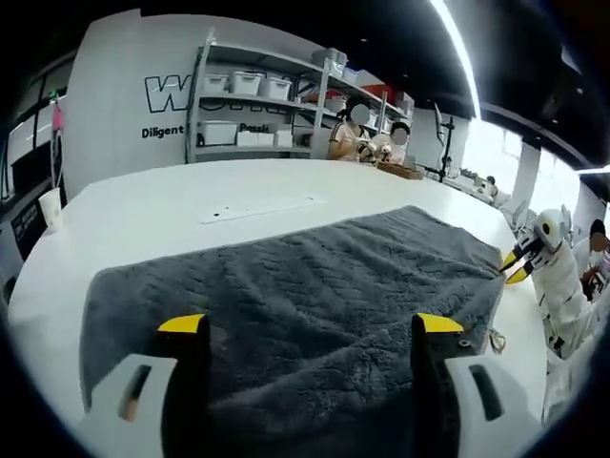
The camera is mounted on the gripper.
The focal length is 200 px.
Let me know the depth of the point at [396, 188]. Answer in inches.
The camera is separated from the point at [396, 188] by 30.9 inches.

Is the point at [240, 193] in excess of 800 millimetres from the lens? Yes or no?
No.

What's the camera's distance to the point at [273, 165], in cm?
Relative to the camera, the point at [273, 165] sits at a depth of 81.5 centimetres.

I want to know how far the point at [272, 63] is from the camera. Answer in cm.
From the viewpoint of this photo, the point at [272, 63] is 184.1 centimetres away.

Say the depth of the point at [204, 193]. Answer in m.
The point at [204, 193] has a depth from the camera of 0.431 metres.

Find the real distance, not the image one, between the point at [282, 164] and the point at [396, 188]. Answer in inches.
From the point at [282, 164] to the point at [396, 188] it is 19.9 inches.

